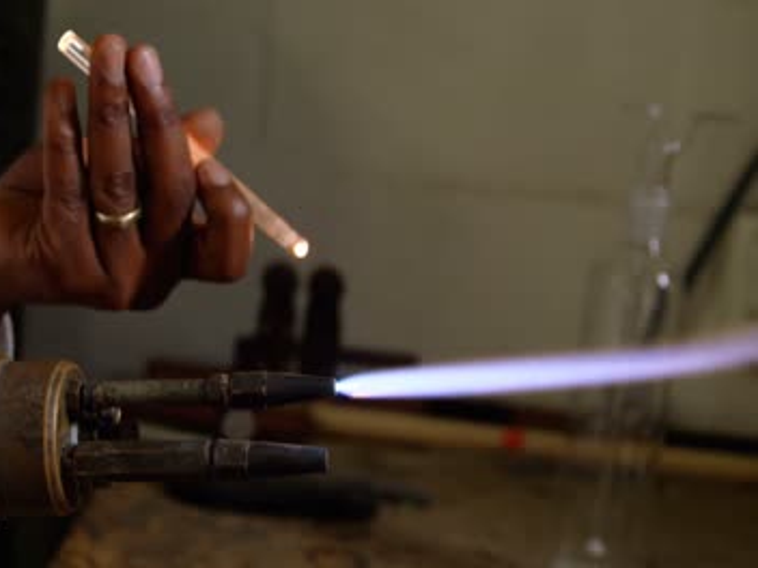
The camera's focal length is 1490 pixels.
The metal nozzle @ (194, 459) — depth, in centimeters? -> 79.0 centimetres
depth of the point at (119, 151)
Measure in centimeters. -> 93.4 centimetres
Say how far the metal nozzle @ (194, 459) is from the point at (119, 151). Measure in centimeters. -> 23.3 centimetres
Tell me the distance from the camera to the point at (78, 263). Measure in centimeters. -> 97.2 centimetres
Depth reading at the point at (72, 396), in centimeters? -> 83.0 centimetres
